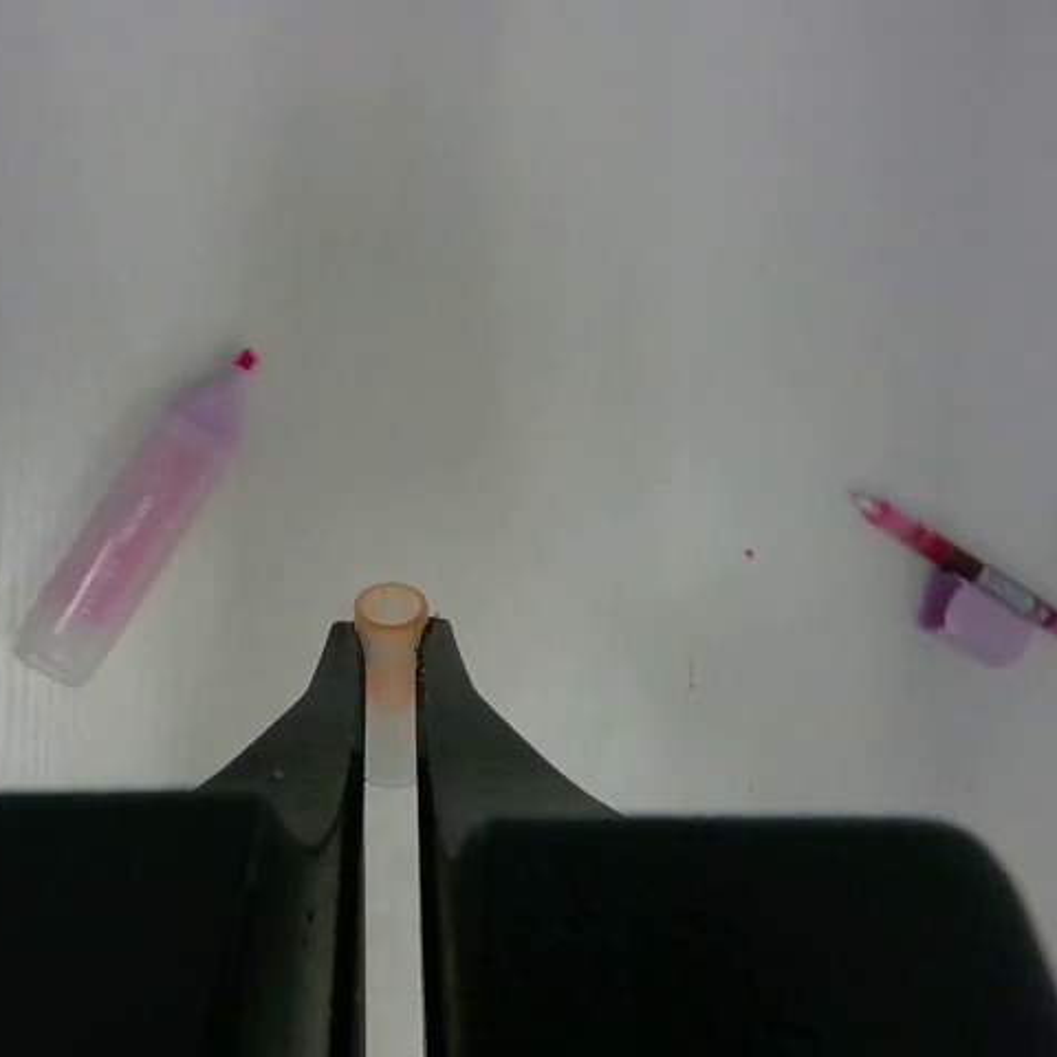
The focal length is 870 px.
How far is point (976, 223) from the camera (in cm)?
30.4
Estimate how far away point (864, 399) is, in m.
0.301
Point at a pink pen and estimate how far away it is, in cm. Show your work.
Pixel: (97, 584)
Edge pixels: (43, 671), (249, 350)
Size in the image = √((249 − 43)² + (671 − 350)²) = 381 px
Physical size ≈ 10.5 cm
Distance from the camera = focal length × physical size / size in the image = 870 × 10.5 / 381 = 24.0 cm
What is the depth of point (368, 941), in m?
0.070
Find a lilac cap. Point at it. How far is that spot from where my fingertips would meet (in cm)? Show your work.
Where the fingertips would meet: at (393, 639), depth ≈ 14.9 cm
Lilac cap: at (959, 611), depth ≈ 30.7 cm
Ahead = object depth − fingertip depth = 30.7 − 14.9 = 15.8 cm
Right of the fingertips ≈ 20.2 cm
Down from the fingertips ≈ 1.0 cm
Total distance = √(ahead² + right² + down²) = √(15.8² + 20.2² + 1.0²) = 25.7 cm
